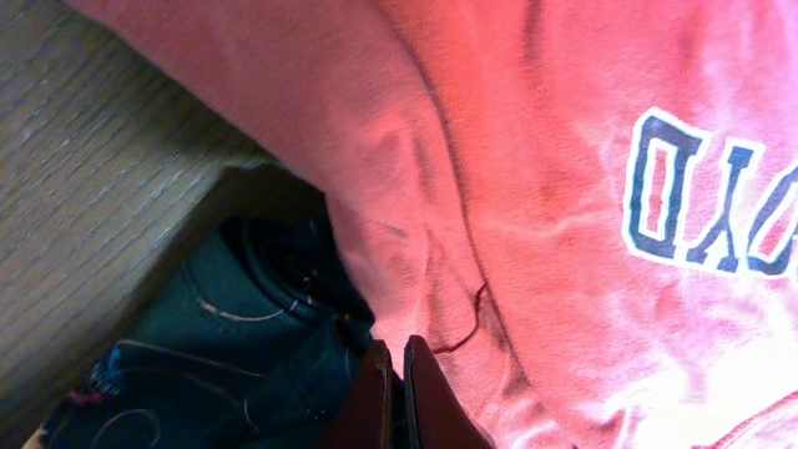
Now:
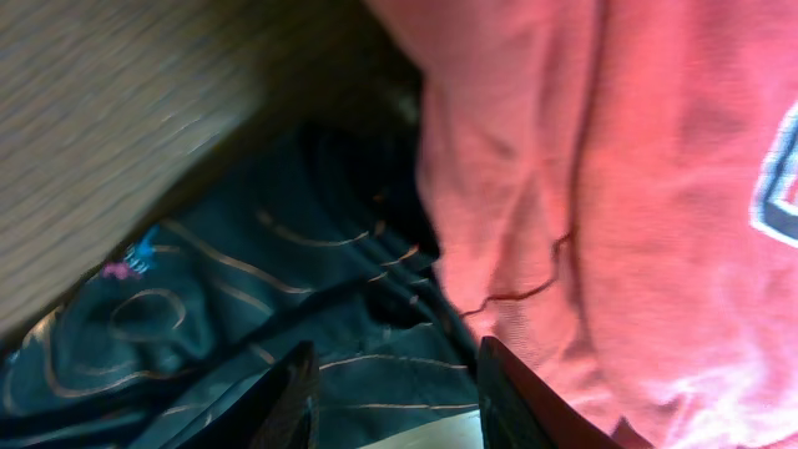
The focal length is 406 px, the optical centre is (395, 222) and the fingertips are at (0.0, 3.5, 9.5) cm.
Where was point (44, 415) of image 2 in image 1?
out of view
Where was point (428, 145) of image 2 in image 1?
[337, 235]
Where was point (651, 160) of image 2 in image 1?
[526, 218]
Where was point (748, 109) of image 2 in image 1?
[591, 166]
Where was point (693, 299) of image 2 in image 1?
[599, 325]
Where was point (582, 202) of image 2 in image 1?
[483, 258]
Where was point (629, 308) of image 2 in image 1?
[548, 342]
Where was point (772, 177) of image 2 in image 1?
[630, 212]
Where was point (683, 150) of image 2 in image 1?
[550, 206]
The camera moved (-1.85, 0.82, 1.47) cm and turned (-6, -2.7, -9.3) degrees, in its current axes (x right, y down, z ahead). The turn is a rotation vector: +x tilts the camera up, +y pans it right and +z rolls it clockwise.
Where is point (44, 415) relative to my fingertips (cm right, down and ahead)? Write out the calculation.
In image 1: out of view, so can't triangulate
Estimated depth ≈ 14.4 cm
Right of the camera ≈ -12.6 cm
Down from the camera ≈ 6.9 cm
From the fingertips = (right, down, depth) − fingertips = (-12.6, 6.9, 14.4) − (0.0, 3.5, 9.5) = (-12.6, 3.4, 4.9) cm
Would the fingertips close on that exact spot? no
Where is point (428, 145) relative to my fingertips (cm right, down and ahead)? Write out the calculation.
In image 1: (337, 235)
Lens distortion: small
With the camera's turn undone = (337, 235) rotated by (6, 2.7, 9.3) degrees = (358, 185)
Parallax in x = 358 − 428 = -70 px
Pixels from centre = 358 − 395 = -37 px
Depth = (focal length × move right − pixels from centre × move ahead) ÷ parallax = (406 × (-1.85) − (-37) × 1.47) ÷ (-70) = (-751.1 − (-54.39)) ÷ (-70) = -696.71 ÷ (-70) = 10.0 cm
Right of the camera = (x − centre x) × depth ÷ focal length = (428 − 395) × 10.0 ÷ 406 = 0.8 cm
Down from the camera = (y − centre y) × depth ÷ focal length = (145 − 222) × 10.0 ÷ 406 = -1.9 cm
From the fingertips = (right, down, depth) − fingertips = (0.8, -1.9, 10.0) − (0.0, 3.5, 9.5) = (0.8, -5.4, 0.5) cm
Would the fingertips close on that exact spot? no
